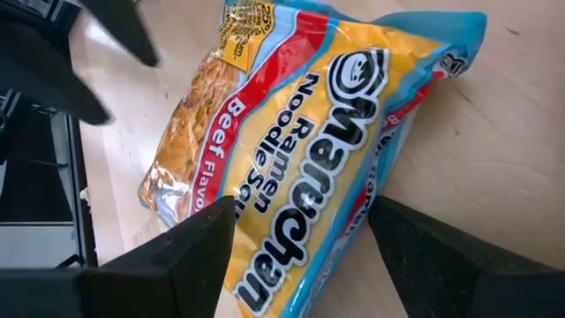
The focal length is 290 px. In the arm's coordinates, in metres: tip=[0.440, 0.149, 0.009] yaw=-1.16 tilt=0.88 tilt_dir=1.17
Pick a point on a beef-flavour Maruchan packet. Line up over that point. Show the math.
Beef-flavour Maruchan packet: at (287, 129)
Going straight down, the gripper lands at: (310, 207)
Offset right in the picture: about 0.003 m
Offset up in the picture: about 0.026 m
Picture right, in the arm's axes = (cos(yaw), sin(yaw)) = (cos(-1.16), sin(-1.16)) = (0.399, -0.917)
Picture up, in the arm's axes = (-sin(yaw), cos(yaw)) = (0.917, 0.399)
Move = offset right * picture right + offset up * picture up = 0.003 * (0.399, -0.917) + 0.026 * (0.917, 0.399) = (0.025, 0.008) m
Goal = tip + move = (0.440, 0.149) + (0.025, 0.008) = (0.465, 0.157) m
Distance to move = sqrt(0.025^2 + 0.008^2) = 0.026 m
Already lined up (within 0.02 m)? 0.026 >= 0.02, so no
